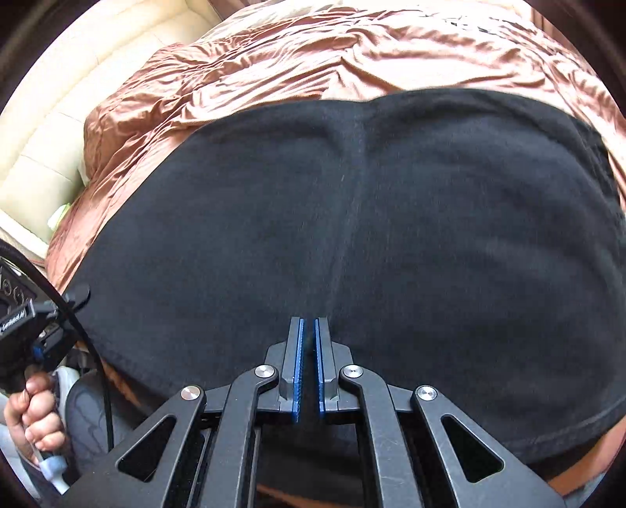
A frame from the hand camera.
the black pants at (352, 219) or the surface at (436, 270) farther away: The black pants at (352, 219).
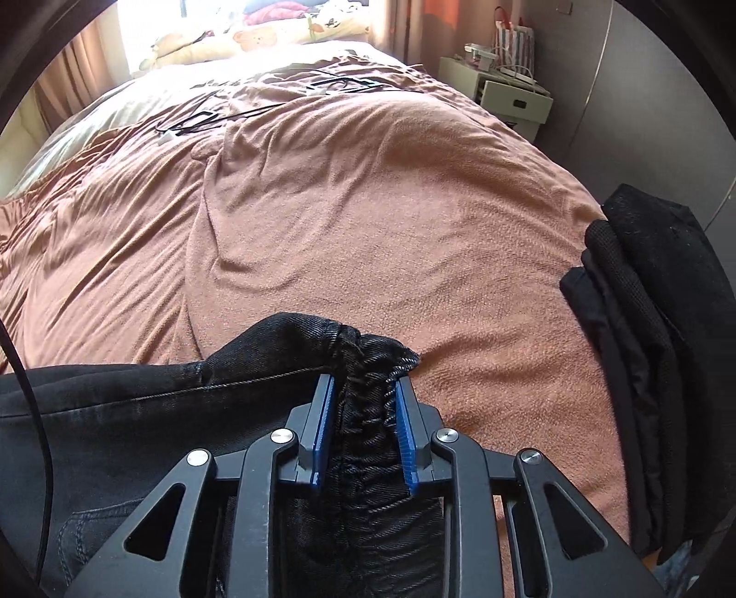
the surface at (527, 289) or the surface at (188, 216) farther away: The surface at (188, 216).
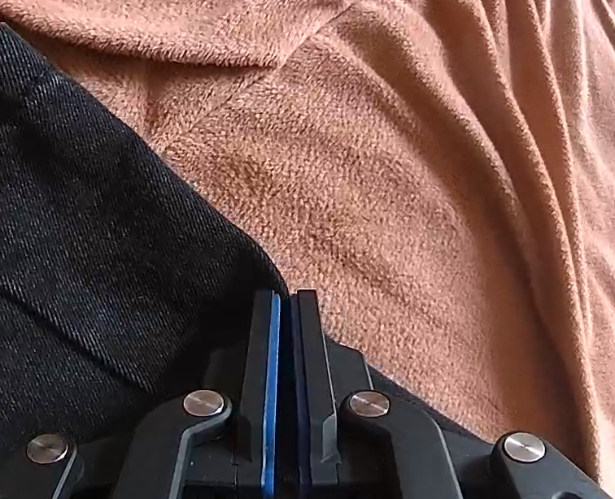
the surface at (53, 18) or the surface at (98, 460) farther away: The surface at (53, 18).
